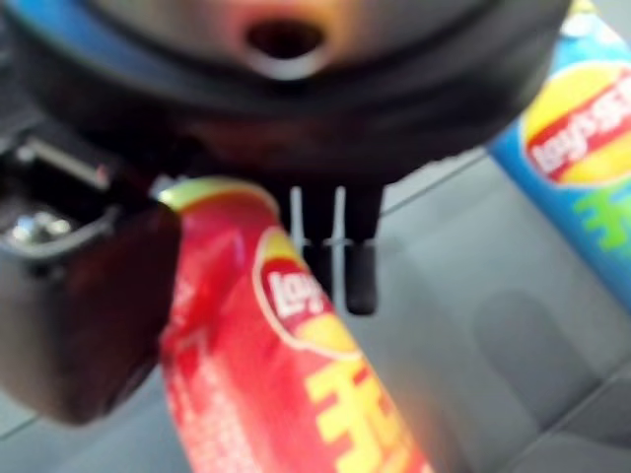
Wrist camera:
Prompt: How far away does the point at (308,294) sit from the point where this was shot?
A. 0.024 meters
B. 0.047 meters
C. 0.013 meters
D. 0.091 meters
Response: D. 0.091 meters

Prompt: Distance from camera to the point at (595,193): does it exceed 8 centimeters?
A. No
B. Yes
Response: B. Yes

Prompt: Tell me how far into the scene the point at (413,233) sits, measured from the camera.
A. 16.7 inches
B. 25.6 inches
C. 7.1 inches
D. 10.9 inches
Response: D. 10.9 inches

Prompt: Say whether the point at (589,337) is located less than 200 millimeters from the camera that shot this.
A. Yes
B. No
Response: B. No

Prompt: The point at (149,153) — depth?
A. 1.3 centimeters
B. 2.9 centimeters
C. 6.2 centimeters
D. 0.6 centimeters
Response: C. 6.2 centimeters

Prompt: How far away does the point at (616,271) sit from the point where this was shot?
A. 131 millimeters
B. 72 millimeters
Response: A. 131 millimeters

